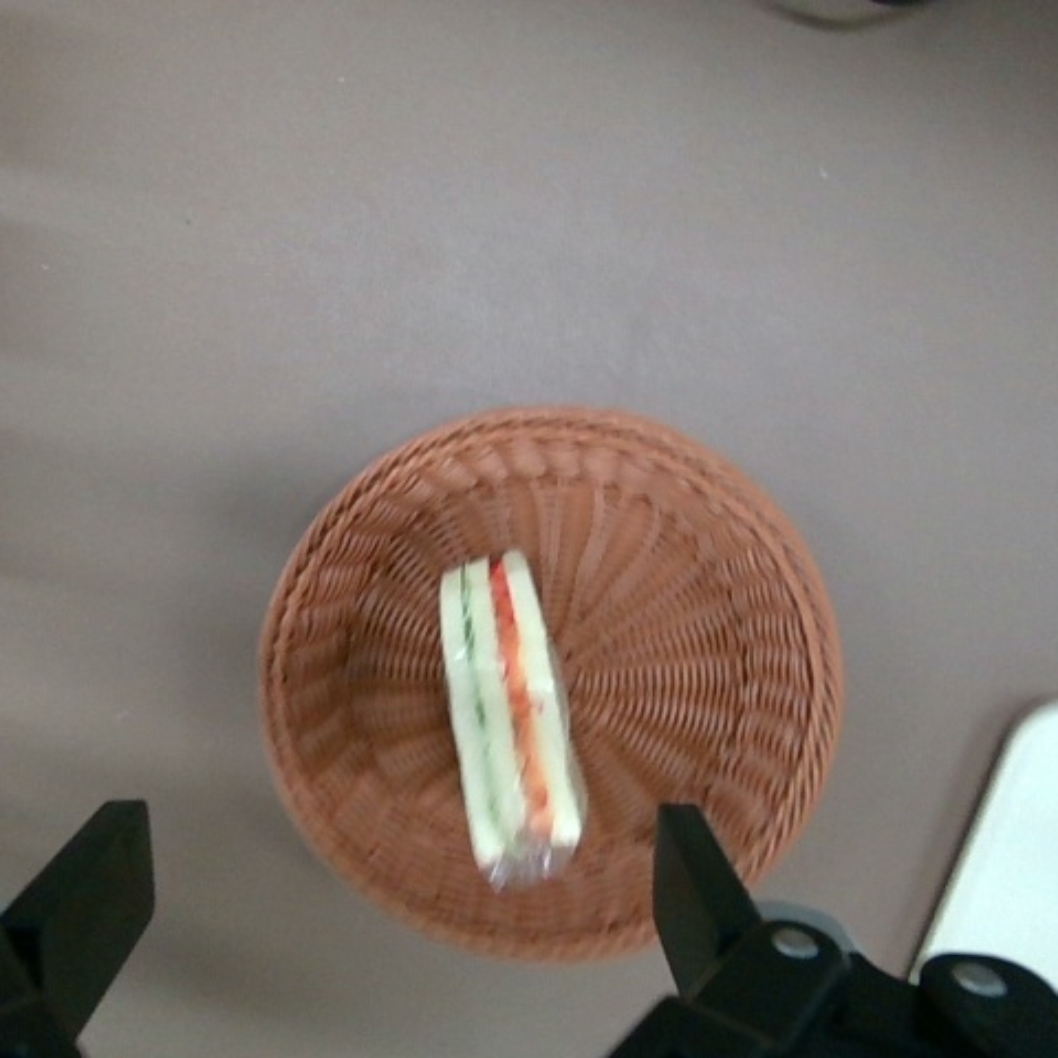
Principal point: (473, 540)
**Question:** What are the camera-frame x, y, z coordinates of the sandwich, in inches? The axes are x right, y down, z forward.
**Answer:** 0.7, 3.2, 15.5

